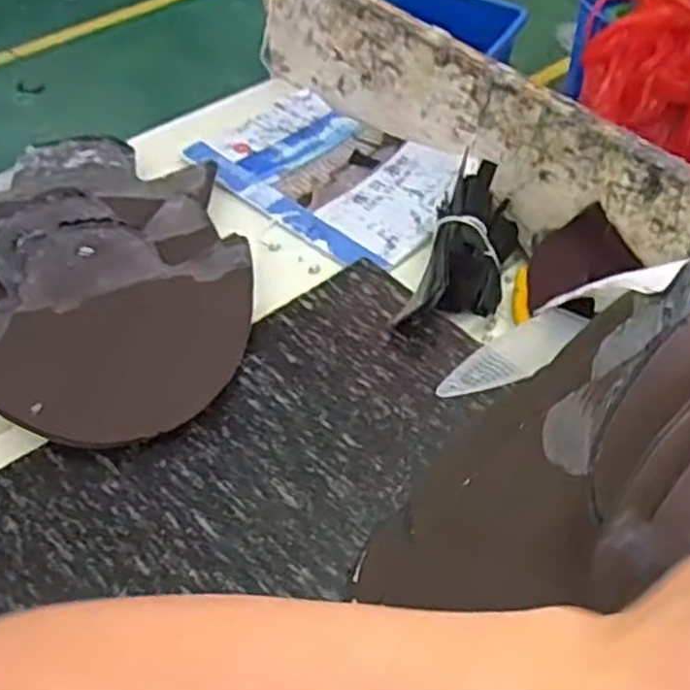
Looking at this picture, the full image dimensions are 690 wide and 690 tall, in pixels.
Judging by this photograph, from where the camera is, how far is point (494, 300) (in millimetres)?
507

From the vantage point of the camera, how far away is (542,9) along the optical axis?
2370 mm

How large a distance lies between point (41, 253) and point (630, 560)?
41.2 centimetres

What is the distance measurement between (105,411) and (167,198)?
0.18 meters

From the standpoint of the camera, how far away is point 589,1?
1723 millimetres

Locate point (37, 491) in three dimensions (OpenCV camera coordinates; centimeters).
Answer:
(-16.5, 8.3, 40.0)

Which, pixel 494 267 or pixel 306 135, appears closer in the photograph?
pixel 494 267

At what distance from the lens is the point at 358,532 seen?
37.9 cm

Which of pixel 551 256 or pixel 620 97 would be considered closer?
pixel 551 256

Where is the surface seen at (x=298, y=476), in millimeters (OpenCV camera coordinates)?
(-25, 76, 406)

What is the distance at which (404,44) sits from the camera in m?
0.60

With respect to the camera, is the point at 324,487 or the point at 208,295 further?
the point at 208,295

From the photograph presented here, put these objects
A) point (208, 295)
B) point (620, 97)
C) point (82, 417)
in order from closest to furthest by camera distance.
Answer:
point (82, 417), point (208, 295), point (620, 97)

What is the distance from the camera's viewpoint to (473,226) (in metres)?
0.53

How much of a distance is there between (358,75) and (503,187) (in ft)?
0.52

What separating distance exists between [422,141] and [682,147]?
3.892 ft

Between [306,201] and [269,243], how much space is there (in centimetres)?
5.4

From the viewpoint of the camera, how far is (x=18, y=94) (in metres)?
2.10

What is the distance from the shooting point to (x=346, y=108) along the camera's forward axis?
2.234 ft

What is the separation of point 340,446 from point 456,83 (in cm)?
29.9

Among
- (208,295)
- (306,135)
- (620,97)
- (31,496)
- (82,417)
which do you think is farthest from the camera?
(620,97)

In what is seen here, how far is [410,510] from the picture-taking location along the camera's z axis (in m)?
0.39

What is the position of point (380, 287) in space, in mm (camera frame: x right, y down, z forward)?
(27, -34, 517)
